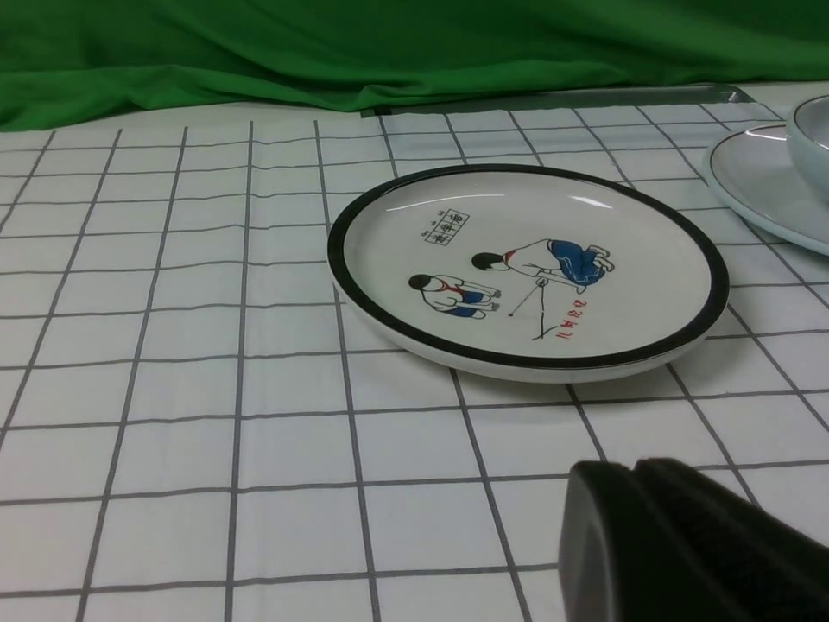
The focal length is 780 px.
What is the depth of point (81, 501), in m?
0.284
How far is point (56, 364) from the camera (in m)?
0.347
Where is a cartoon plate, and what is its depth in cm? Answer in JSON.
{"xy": [520, 269], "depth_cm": 39.4}
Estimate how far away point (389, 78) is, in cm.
58.8
